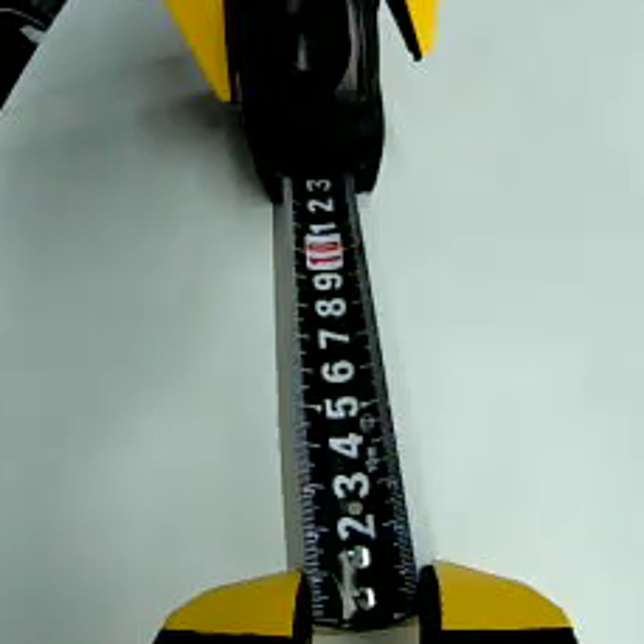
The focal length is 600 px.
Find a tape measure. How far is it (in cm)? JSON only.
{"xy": [350, 482], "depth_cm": 13.0}
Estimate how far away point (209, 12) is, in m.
0.178
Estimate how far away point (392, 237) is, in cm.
18.8
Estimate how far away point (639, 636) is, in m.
0.113
